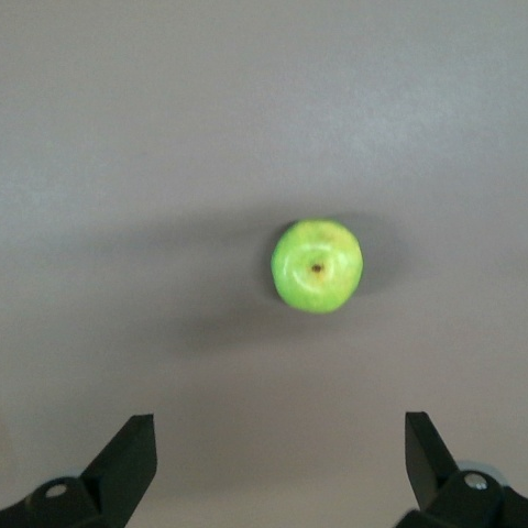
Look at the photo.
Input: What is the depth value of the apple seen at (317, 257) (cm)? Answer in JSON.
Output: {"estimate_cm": 33.7}
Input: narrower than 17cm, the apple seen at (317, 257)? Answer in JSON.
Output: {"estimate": true}
